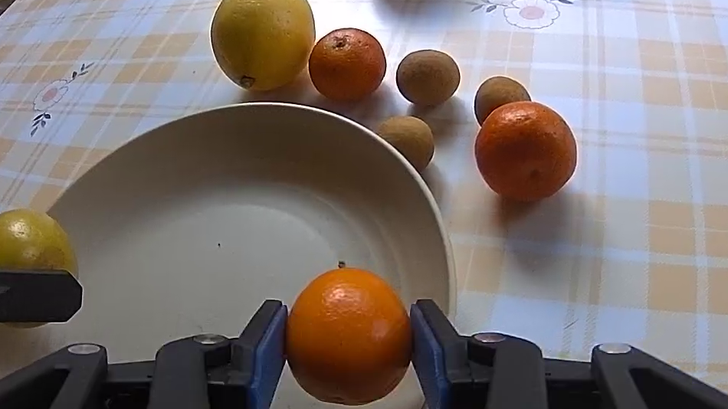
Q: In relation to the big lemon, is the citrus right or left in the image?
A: left
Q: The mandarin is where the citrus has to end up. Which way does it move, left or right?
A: right
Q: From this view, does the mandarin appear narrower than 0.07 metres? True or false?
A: True
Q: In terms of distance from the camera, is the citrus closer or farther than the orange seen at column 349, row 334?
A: farther
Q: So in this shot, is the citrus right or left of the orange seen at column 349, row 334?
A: left
